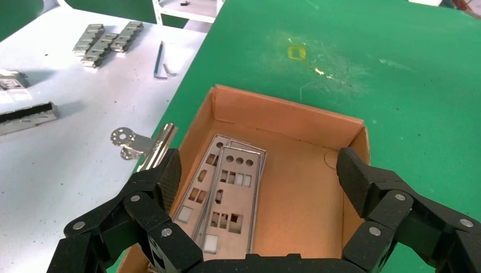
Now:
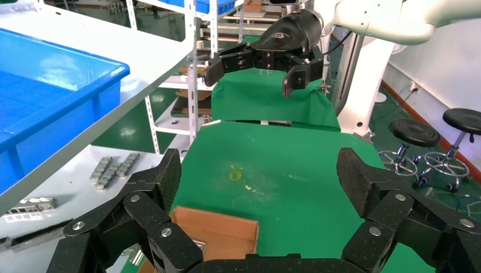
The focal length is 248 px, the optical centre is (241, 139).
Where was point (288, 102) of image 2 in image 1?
out of view
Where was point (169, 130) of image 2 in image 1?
[179, 13]
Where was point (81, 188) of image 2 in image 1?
[62, 64]
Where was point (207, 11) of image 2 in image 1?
out of view
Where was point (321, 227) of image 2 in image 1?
[446, 138]
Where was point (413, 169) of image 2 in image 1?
hidden
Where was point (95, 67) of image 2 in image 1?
out of view
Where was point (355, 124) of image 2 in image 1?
hidden
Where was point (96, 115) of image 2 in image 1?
out of view
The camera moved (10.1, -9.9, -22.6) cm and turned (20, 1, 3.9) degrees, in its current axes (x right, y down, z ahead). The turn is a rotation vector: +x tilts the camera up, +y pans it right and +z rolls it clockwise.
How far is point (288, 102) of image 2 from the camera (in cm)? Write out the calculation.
In image 1: out of view, so can't triangulate
Depth ≈ 136.2 cm
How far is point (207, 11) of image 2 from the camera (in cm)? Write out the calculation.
In image 1: out of view, so can't triangulate
Depth ≈ 122.2 cm
